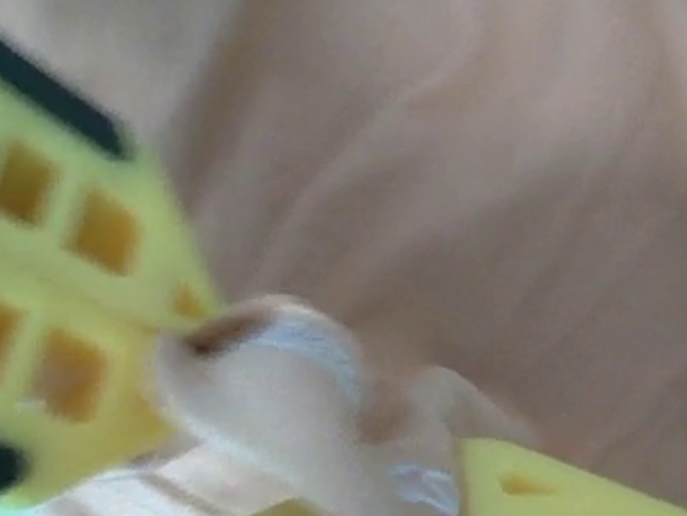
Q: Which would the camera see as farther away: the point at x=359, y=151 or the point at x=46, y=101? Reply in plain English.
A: The point at x=359, y=151 lies farther out.
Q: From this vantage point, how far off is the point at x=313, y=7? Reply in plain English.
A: The camera is 20.4cm from the point at x=313, y=7.
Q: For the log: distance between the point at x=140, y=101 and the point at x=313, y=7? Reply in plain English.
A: It comes to 4.8cm.
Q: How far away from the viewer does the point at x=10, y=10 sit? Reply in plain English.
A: Its depth is about 24.1cm.
